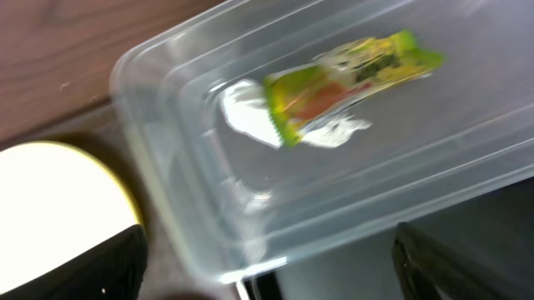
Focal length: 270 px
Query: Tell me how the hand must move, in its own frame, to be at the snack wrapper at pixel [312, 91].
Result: The TCP reaches the snack wrapper at pixel [312, 91] after a tool-frame translation of 0.034 m to the right, 0.028 m up and 0.122 m forward.
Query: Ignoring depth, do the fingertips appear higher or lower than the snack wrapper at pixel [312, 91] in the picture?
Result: In the picture, the fingertips appear lower than the snack wrapper at pixel [312, 91].
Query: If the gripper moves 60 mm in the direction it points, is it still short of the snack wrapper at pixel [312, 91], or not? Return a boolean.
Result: true
